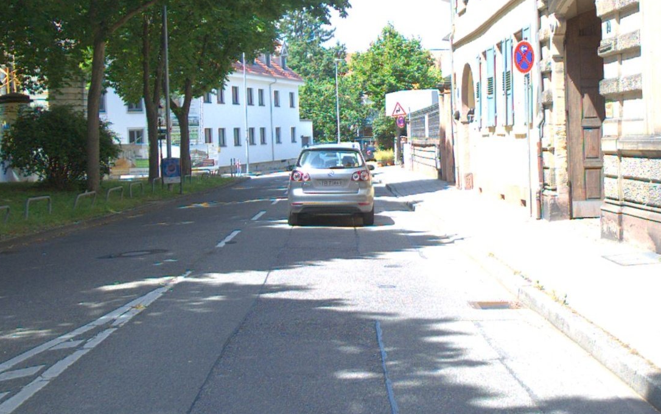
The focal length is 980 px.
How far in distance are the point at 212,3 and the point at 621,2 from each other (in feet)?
71.6

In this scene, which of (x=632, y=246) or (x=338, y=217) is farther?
(x=338, y=217)

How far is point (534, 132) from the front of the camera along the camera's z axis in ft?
62.1

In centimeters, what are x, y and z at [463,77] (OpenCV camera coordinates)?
(406, -375, 2969)

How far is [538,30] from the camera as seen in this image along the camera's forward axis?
1755 centimetres

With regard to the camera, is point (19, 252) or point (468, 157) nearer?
point (19, 252)

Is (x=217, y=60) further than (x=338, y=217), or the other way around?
(x=217, y=60)

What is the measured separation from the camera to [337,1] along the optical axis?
30370 millimetres

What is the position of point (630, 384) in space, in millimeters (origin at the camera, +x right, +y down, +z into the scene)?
(1992, 1123, 6534)

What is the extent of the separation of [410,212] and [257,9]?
11.4 meters

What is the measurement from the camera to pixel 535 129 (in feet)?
62.1

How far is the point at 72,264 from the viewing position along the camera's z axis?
48.3 feet

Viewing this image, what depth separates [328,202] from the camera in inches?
741

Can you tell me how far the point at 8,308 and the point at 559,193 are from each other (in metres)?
10.1

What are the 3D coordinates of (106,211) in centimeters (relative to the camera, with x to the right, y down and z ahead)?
(-597, 10, 2658)

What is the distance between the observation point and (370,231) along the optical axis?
61.3 ft

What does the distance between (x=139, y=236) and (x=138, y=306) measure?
1026 cm

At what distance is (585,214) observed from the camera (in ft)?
56.9

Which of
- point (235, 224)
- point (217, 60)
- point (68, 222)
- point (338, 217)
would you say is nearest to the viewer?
point (338, 217)

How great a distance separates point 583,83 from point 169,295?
9404 mm

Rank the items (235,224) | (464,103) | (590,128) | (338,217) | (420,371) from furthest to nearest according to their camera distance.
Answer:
(464,103), (235,224), (338,217), (590,128), (420,371)

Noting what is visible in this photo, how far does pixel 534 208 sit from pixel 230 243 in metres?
6.24

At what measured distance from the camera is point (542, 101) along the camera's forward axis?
693 inches
